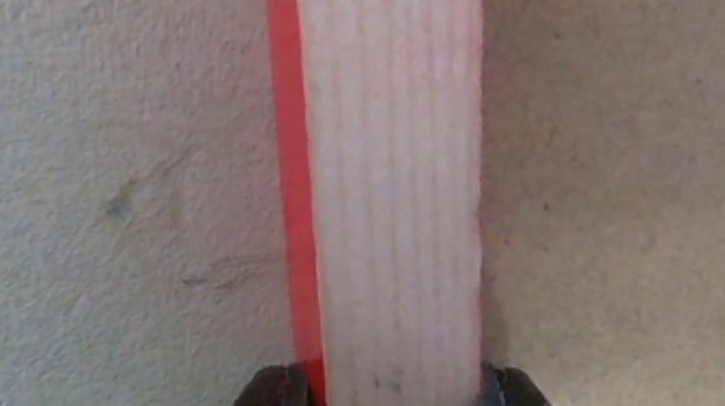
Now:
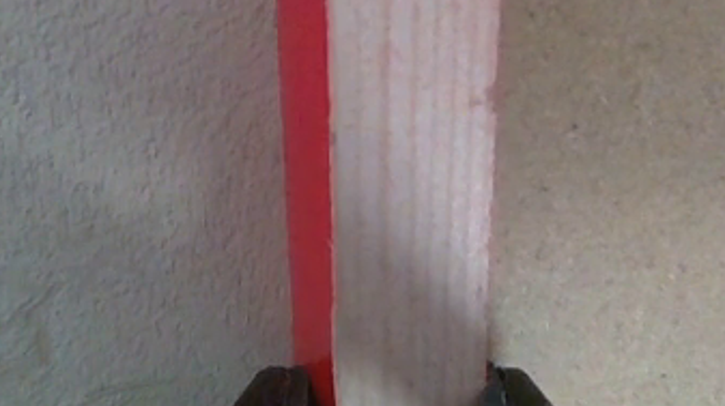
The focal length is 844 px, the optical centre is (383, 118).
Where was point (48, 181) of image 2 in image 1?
[199, 36]
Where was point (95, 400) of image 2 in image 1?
[220, 270]
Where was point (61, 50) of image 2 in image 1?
out of view
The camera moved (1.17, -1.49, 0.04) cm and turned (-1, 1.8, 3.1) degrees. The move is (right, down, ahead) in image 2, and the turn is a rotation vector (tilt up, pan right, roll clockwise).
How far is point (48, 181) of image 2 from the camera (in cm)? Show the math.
Match in image 1: (199, 36)
Lens distortion: small
Without the rotation = (199, 36) rotated by (1, -1.8, -3.1) degrees = (166, 31)
Shift in y = 31 - 181 = -150 px
Pixels from centre = 31 - 118 = -87 px
Depth = (focal length × move down - pixels from centre × move ahead) / shift = (844 × (-1.49) - (-87) × 0.04) / (-150) = (-1257.56 - (-3.48)) / (-150) = -1254.08 / (-150) = 8.4 cm
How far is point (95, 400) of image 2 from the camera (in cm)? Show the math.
Match in image 1: (220, 270)
Lens distortion: small
Without the rotation = (220, 270) rotated by (1, -1.8, -3.1) degrees = (201, 265)
Shift in y = 265 - 400 = -135 px
Pixels from centre = 265 - 118 = 147 px
Depth = (focal length × move down - pixels from centre × move ahead) / shift = (844 × (-1.49) - 147 × 0.04) / (-135) = (-1257.56 - 5.88) / (-135) = -1263.44 / (-135) = 9.4 cm
